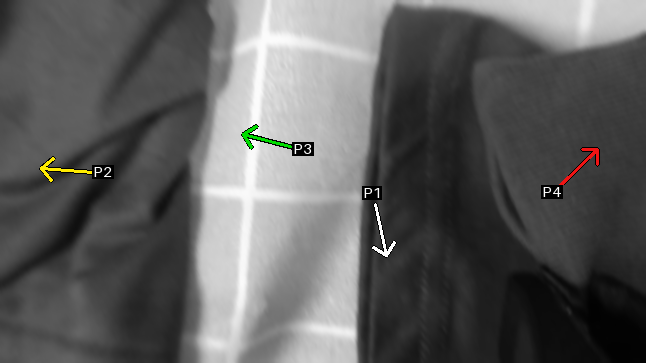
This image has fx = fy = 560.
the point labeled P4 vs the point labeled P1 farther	The point labeled P1.
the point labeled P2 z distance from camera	154 millimeters.
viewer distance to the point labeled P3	158 millimeters.
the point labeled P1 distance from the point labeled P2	95 millimeters.
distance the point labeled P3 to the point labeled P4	91 millimeters.
